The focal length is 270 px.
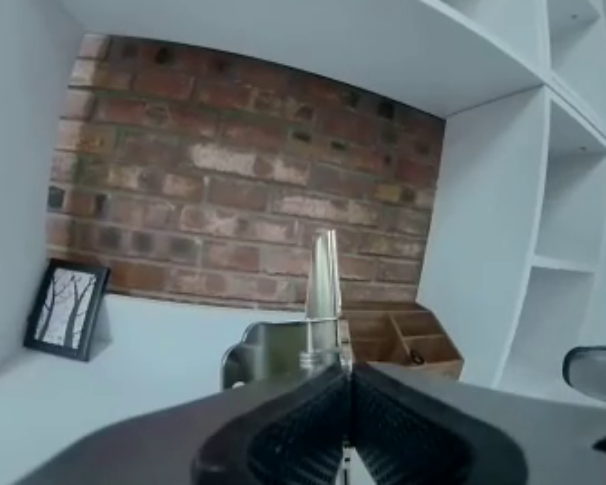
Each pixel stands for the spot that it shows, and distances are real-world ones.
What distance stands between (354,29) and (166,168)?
0.388 metres

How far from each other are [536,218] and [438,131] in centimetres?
36.4

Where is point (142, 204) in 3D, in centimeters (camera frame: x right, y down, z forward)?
(-29.8, -6.8, 47.8)

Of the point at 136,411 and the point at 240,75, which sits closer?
the point at 136,411

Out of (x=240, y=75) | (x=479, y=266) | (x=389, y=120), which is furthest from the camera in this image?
(x=389, y=120)

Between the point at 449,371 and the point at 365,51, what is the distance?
1.644 ft

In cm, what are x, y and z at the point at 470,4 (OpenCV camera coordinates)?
(32.2, -48.3, 37.6)

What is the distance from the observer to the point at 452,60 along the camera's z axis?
296 millimetres

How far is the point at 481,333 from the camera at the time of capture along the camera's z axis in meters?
0.353

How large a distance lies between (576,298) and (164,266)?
819 mm

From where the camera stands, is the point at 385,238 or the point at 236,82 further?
the point at 385,238

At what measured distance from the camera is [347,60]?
0.371m

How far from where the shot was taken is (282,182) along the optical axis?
1.707 ft

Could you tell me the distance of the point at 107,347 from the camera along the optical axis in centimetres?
40.6

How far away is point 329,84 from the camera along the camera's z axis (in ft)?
1.651

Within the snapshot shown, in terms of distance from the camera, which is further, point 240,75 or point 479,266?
point 240,75

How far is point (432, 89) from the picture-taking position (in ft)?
1.288

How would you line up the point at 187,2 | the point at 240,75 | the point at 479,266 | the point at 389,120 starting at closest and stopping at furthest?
the point at 187,2 → the point at 479,266 → the point at 240,75 → the point at 389,120

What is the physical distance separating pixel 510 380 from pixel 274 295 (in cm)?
53.2

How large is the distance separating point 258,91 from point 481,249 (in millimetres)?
487

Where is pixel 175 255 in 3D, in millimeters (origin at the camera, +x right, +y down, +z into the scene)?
(-241, 25, 504)

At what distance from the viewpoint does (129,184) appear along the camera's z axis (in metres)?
0.468

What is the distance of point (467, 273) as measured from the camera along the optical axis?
40.1 centimetres
